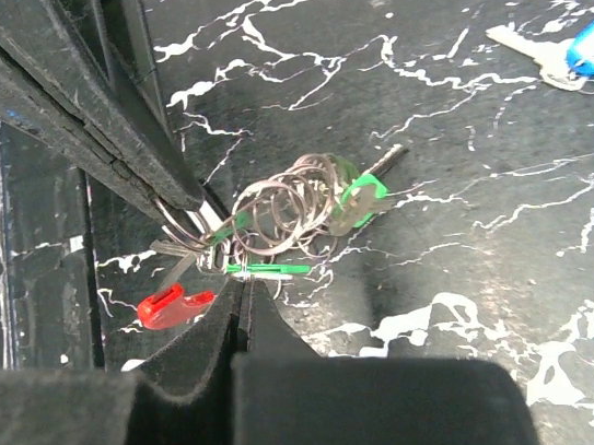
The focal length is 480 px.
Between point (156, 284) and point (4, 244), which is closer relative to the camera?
point (156, 284)

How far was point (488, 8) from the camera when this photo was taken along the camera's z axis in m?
0.254

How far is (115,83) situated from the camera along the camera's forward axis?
121 millimetres

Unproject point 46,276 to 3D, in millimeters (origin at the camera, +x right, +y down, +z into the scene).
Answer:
(-168, 36, 306)

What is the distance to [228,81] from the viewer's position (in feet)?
0.947

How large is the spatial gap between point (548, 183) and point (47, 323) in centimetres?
30.4

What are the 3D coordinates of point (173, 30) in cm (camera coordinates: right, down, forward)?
(-8.0, -12.5, 30.5)

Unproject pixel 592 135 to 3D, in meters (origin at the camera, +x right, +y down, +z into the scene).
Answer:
(0.139, -0.041, 0.232)

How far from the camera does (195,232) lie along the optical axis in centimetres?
13.9

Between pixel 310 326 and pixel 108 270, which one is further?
pixel 108 270

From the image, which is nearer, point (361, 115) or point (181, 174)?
point (181, 174)

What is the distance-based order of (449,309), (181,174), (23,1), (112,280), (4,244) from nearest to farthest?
(23,1)
(181,174)
(449,309)
(112,280)
(4,244)

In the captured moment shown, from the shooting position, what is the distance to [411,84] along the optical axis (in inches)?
10.17

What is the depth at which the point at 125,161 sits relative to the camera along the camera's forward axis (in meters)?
0.118

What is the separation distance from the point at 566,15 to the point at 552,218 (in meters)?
0.102

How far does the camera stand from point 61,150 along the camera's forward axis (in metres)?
0.114

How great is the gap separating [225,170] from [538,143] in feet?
0.542

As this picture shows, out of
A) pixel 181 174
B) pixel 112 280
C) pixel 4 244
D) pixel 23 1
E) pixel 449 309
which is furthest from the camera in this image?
pixel 4 244

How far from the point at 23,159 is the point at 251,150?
174 millimetres

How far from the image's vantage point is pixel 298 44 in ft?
0.917

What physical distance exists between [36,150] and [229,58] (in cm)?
15.4

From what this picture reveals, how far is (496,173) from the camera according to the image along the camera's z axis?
24.0 cm

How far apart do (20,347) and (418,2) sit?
32.5 centimetres
